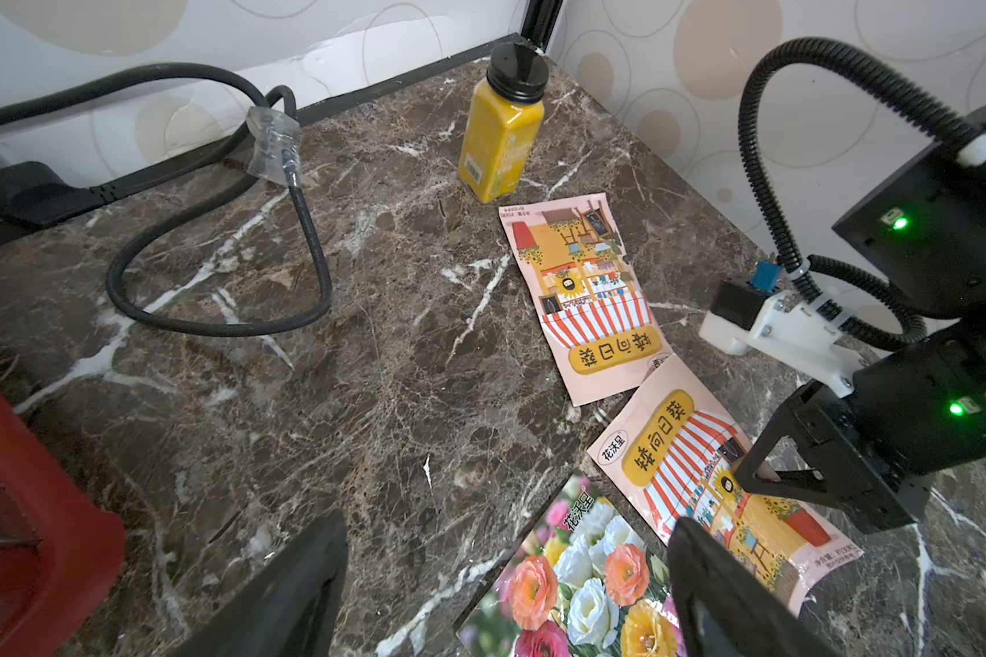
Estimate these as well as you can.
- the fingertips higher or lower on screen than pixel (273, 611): Higher
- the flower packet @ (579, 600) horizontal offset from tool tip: Right: 45 mm
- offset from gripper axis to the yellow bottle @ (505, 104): Right: 1 mm, up: 90 mm
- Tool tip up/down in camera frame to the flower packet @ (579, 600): Down
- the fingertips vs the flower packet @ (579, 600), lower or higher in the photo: Higher
